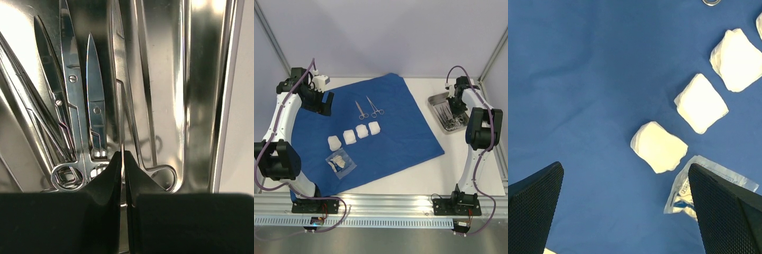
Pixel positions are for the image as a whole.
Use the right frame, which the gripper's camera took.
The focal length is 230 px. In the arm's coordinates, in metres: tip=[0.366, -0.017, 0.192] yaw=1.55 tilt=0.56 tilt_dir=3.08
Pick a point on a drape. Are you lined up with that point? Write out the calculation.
Drape: at (553, 81)
Spot straight below the gripper: (622, 113)
Gap right in the picture ≈ -0.090 m
Gap up in the picture ≈ 0.042 m
Picture right, in the arm's axes = (cos(yaw), sin(yaw)) = (cos(1.55), sin(1.55)) = (0.021, 1.000)
Picture up, in the arm's axes = (-sin(yaw), cos(yaw)) = (-1.000, 0.021)
Move = gap right × picture right + gap up × picture up = -0.090 × (0.021, 1.000) + 0.042 × (-1.000, 0.021) = (-0.044, -0.089) m
New position = tip + move = (0.366, -0.017) + (-0.044, -0.089) = (0.322, -0.106) m
Length of the move = √((-0.044)² + (-0.089)²) = 0.099 m
Lined up (within 0.02 m)? 0.099 ≥ 0.02, so no
